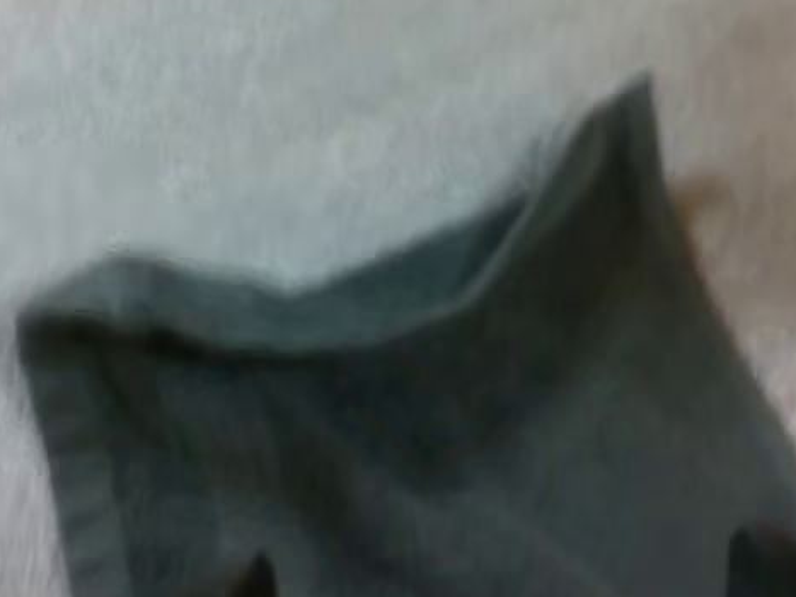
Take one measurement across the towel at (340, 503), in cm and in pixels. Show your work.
Real size ≈ 24.5 cm
Endpoints: (71, 592), (748, 370)
Size in pixels = √((748 - 71)² + (592 - 370)²) = 712 px
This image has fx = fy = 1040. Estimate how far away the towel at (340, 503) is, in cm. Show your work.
Distance = focal length × real size / size in pixels = 1040 × 24.5 / 712 = 35.8 cm
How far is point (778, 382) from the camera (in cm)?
39.9
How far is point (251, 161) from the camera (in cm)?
34.6
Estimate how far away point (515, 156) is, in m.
0.387
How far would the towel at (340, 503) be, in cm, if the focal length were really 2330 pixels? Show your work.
Distance = focal length × real size / size in pixels = 2330 × 24.5 / 712 = 80.2 cm
